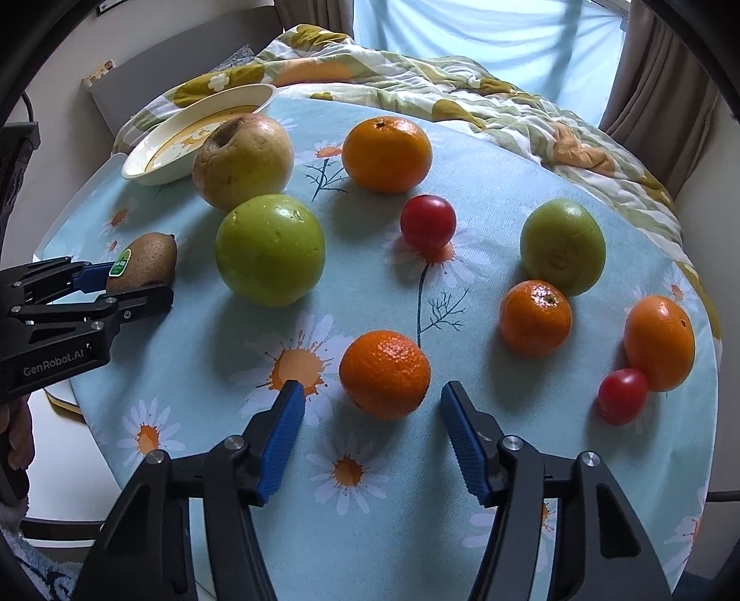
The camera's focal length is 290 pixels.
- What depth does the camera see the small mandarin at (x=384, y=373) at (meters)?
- That's 0.094m.
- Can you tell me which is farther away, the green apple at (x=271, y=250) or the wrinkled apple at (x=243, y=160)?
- The wrinkled apple is the farther one.
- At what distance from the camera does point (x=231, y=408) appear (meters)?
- Estimated at 0.119m.
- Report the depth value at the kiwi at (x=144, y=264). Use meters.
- The kiwi at (x=144, y=264) sits about 0.126m away.
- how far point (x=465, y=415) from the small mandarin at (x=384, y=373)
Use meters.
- Around 0.031m.
